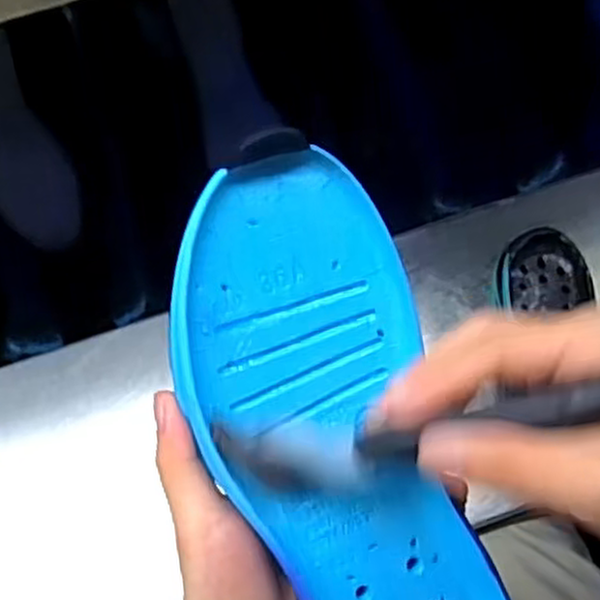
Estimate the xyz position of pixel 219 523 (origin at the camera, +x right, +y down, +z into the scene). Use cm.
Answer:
(-2.9, 8.1, 26.6)

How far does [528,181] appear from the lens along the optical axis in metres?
0.687

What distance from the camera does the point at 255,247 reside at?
0.274 metres

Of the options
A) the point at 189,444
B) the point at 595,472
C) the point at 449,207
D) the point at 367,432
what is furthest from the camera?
the point at 449,207

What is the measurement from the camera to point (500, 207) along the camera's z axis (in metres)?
0.625

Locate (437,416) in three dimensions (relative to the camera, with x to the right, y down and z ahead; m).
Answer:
(0.043, 0.036, 0.230)

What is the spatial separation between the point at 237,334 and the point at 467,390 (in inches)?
3.54

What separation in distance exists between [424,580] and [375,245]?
13.3 centimetres

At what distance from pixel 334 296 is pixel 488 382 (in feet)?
0.263

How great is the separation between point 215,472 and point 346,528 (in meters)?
0.057

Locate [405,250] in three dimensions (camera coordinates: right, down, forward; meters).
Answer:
(0.089, -0.041, 0.627)

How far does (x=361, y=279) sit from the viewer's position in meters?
0.288

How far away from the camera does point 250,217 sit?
27.1 centimetres

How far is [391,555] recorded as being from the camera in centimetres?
28.4

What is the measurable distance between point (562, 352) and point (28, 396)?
1.524 ft

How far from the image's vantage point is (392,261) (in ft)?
0.931

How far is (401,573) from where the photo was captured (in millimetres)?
284

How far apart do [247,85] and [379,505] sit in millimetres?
496

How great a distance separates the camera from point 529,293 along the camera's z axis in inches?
22.28

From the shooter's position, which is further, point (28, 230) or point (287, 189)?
point (28, 230)

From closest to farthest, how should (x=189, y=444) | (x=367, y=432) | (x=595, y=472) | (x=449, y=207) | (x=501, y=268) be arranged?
(x=595, y=472), (x=367, y=432), (x=189, y=444), (x=501, y=268), (x=449, y=207)

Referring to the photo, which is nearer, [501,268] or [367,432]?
[367,432]

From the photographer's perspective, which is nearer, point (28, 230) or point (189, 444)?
point (189, 444)
